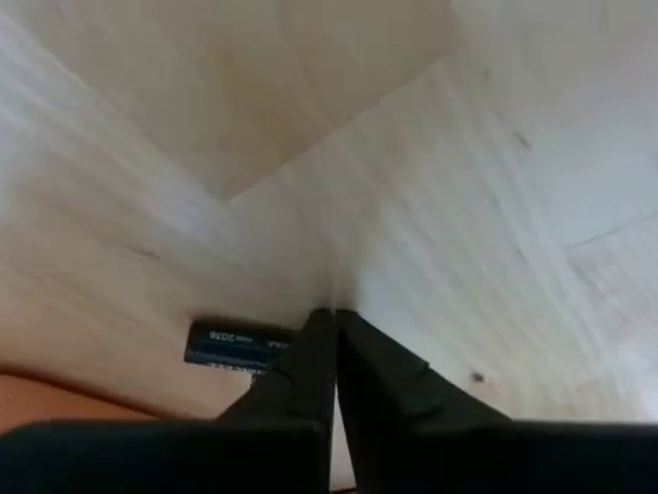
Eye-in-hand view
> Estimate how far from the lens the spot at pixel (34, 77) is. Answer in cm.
5.9 cm
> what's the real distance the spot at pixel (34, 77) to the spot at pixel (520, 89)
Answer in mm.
69 mm
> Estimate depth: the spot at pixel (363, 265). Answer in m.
0.091 m
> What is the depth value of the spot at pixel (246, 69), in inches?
2.4 in
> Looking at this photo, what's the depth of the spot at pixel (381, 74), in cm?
6.2 cm
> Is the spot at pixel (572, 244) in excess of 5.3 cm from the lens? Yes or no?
Yes
